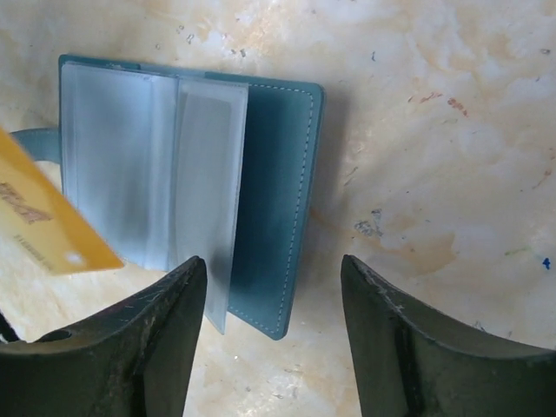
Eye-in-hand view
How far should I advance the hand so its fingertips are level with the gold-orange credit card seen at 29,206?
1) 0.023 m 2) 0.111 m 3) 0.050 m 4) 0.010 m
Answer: 1) 0.023 m
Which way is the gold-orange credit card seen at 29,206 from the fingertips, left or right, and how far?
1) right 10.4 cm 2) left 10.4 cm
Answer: 2) left 10.4 cm
